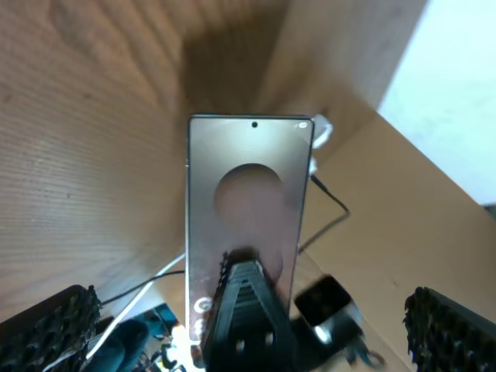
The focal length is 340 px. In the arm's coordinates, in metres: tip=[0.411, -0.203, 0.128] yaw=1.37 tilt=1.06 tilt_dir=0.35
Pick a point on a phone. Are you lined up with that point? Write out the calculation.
Phone: pixel (248, 150)
Going straight down, the gripper lands at: (2, 13)
Gap right in the image ≈ 0.051 m
Gap up in the image ≈ -0.079 m
Image right, in the arm's axes = (cos(yaw), sin(yaw)) = (cos(1.37), sin(1.37)) = (0.199, 0.980)
Image up, in the arm's axes = (-sin(yaw), cos(yaw)) = (-0.980, 0.199)
Move = gap right · image right + gap up · image up = 0.051 · (0.199, 0.980) + (-0.079) · (-0.980, 0.199) = (0.088, 0.034) m
Target = tip + move = (0.411, -0.203) + (0.088, 0.034) = (0.499, -0.169) m
Distance to move = √(0.088² + 0.034²) = 0.094 m
Lined up (within 0.02 m)? 0.094 ≥ 0.02, so no
